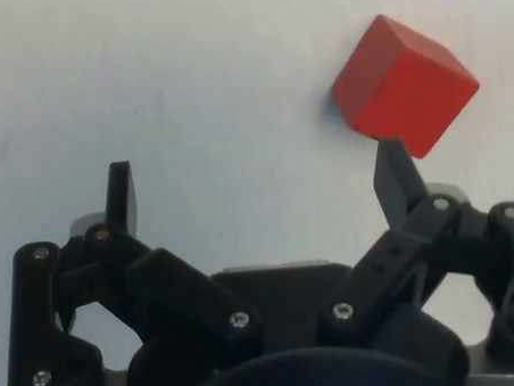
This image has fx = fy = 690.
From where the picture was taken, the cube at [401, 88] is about 0.35 meters away.
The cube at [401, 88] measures 0.07 meters across.
